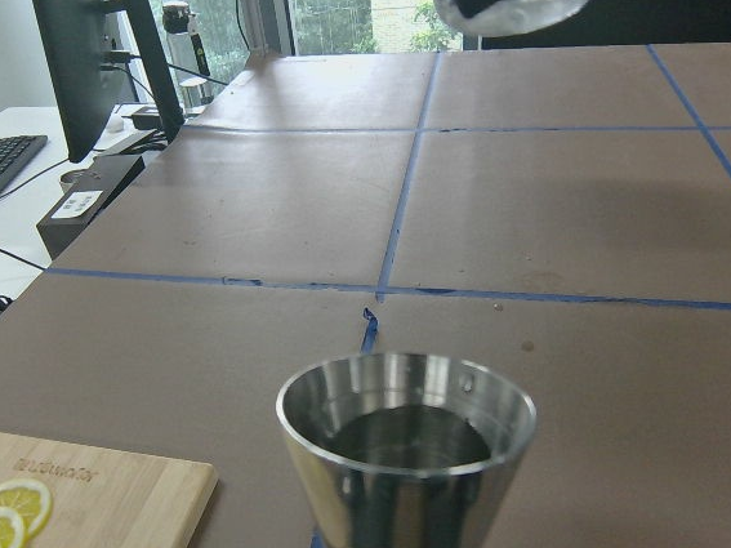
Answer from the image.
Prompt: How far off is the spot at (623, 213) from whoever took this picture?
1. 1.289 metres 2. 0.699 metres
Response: 2

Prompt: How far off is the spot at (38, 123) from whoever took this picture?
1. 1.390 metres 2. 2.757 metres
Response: 1

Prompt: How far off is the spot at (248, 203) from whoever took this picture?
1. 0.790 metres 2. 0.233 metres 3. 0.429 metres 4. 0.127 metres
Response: 1

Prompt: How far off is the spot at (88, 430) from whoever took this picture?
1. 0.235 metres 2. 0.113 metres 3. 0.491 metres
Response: 3

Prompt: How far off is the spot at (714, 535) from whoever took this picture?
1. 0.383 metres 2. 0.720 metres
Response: 1

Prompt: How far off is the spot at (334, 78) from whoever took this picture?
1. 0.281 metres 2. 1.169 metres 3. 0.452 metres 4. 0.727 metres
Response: 2

